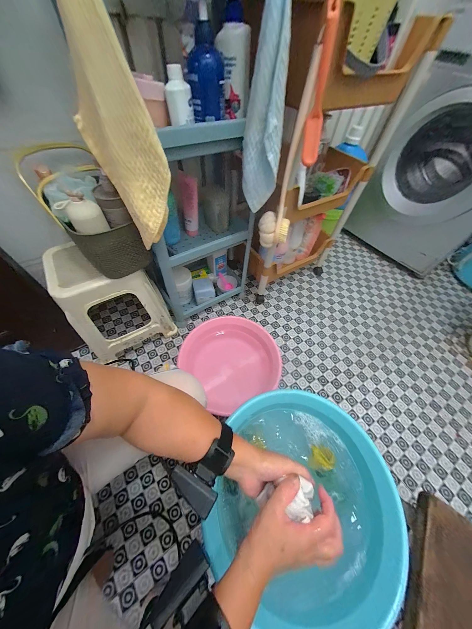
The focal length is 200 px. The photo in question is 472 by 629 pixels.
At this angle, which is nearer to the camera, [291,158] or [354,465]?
[354,465]

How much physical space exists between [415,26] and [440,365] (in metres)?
1.097

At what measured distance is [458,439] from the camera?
0.719 metres

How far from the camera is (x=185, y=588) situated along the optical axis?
8.92 inches

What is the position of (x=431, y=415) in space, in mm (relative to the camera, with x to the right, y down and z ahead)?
(725, 376, 755)

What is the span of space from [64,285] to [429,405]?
129.9 centimetres

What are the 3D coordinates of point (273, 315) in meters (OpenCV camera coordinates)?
(0.181, 0.005, 0.971)

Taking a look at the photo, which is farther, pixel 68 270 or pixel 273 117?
pixel 68 270

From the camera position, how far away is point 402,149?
38.42 inches

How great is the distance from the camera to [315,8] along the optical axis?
387mm

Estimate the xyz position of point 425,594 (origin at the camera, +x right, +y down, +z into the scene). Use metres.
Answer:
(0.333, 0.493, 0.357)

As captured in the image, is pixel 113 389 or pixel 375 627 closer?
pixel 113 389

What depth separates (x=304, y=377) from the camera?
2.664ft

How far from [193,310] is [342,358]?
0.671 metres

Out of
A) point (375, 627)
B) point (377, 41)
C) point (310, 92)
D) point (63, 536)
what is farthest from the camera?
point (377, 41)

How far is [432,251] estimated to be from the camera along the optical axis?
103.9cm

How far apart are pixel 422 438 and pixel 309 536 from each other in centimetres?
75.6

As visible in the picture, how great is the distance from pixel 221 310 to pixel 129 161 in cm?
66.7

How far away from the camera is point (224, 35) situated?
39.5 cm

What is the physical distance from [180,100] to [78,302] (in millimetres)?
533

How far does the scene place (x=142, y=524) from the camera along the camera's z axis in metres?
0.556

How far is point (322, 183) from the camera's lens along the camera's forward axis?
0.856m

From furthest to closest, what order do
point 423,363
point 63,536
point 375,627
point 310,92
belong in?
point 423,363 > point 310,92 > point 375,627 > point 63,536
